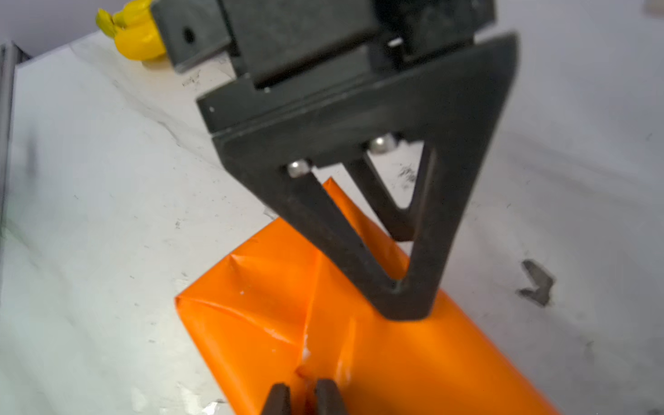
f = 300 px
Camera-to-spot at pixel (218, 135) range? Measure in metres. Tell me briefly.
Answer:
0.072 m or so.
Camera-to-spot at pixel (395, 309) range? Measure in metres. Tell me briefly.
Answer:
0.103 m or so.
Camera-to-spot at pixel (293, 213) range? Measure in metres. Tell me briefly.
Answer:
0.084 m or so.
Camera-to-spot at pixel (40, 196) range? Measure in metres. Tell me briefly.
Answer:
0.300 m or so.
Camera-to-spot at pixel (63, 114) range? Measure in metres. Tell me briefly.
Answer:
0.354 m or so.
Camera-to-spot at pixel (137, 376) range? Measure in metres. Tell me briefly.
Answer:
0.218 m or so.
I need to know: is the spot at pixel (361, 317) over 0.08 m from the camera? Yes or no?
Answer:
yes
